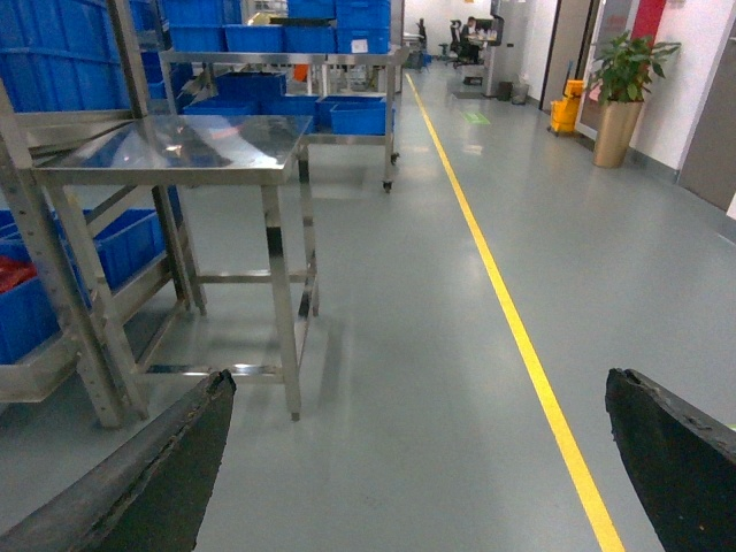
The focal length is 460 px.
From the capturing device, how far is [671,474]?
0.268 ft

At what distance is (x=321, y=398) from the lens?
1.476 meters

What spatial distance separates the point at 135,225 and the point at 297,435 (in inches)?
37.14

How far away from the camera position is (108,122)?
4.382ft

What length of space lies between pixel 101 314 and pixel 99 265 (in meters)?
0.135

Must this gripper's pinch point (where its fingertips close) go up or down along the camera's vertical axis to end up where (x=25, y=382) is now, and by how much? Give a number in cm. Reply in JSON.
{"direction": "down", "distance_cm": 19.7}

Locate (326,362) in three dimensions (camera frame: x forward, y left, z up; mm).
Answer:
(1628, 173, -264)

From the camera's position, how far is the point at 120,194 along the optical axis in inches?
49.57

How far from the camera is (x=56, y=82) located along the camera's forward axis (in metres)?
1.211

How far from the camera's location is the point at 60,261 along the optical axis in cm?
107.3

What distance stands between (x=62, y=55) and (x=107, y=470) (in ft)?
5.041

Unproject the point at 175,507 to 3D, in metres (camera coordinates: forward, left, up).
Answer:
(0.077, 0.033, -0.037)

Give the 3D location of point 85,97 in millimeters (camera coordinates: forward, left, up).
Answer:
(1325, 830, 549)

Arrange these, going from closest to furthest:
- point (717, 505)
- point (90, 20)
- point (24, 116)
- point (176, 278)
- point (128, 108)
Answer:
1. point (717, 505)
2. point (24, 116)
3. point (90, 20)
4. point (128, 108)
5. point (176, 278)

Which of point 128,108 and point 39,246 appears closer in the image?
point 39,246

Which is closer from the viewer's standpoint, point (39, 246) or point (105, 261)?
point (39, 246)

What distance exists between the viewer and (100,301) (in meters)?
1.167

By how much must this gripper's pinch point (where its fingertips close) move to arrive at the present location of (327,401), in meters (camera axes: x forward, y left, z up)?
(1.359, 0.160, -0.338)

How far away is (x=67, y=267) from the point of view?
1.097 metres

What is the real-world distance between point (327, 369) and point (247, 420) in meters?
0.320

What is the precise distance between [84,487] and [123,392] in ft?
5.030

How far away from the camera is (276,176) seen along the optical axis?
39.13 inches

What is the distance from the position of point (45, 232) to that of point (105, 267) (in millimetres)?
468

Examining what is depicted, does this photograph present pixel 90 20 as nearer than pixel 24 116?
No

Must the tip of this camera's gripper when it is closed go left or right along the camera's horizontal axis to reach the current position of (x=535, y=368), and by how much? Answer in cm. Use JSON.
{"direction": "right", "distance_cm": 55.1}

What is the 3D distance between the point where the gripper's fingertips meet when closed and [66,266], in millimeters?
1238

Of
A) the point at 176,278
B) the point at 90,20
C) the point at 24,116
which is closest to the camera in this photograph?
the point at 24,116
